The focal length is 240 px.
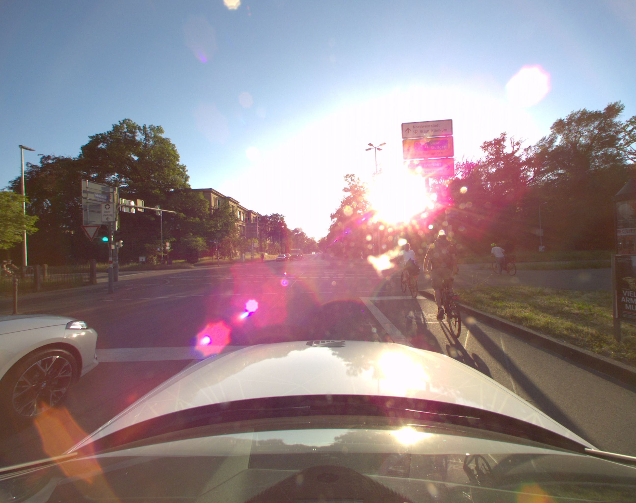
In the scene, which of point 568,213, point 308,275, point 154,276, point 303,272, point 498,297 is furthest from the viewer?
point 568,213

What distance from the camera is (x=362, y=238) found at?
46.2 metres

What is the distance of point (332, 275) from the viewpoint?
15.0m

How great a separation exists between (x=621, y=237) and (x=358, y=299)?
1931 centimetres

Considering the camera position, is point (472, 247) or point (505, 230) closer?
point (505, 230)

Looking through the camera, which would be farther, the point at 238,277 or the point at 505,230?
the point at 505,230

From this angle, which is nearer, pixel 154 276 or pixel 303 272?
pixel 303 272

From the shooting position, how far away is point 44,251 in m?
40.6

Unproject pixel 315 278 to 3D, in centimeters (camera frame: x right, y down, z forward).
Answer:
(-38, 161, 1346)

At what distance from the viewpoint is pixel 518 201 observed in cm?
3950

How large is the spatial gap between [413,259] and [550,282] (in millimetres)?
5583

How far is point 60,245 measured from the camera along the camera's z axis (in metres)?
40.7

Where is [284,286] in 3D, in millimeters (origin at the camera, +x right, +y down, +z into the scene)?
(-1707, 1618, 10827)

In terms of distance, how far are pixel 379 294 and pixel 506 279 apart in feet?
19.9

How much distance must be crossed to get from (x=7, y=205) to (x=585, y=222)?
6912cm

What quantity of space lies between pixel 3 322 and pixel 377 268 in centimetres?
1909

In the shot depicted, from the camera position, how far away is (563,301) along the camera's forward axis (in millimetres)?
5555

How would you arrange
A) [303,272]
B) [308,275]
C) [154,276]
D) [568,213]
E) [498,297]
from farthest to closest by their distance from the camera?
[568,213], [154,276], [303,272], [308,275], [498,297]

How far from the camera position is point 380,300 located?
7000 mm

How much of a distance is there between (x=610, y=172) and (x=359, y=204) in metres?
36.0

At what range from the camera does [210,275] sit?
18.5 m

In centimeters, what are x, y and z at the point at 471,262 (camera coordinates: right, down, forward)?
(1408, 113, 2253)

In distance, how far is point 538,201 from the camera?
3880 centimetres
